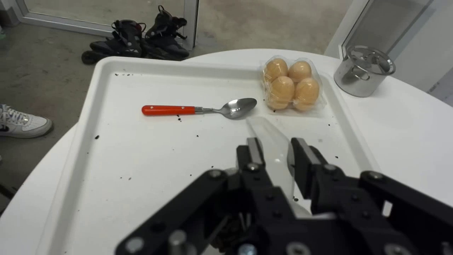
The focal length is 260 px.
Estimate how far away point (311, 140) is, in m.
0.447
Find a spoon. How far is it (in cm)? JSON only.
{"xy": [236, 108], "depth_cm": 44.1}
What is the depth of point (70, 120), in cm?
118.8
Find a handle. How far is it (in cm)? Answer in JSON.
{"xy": [150, 110], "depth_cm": 41.1}
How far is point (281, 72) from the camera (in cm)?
45.2
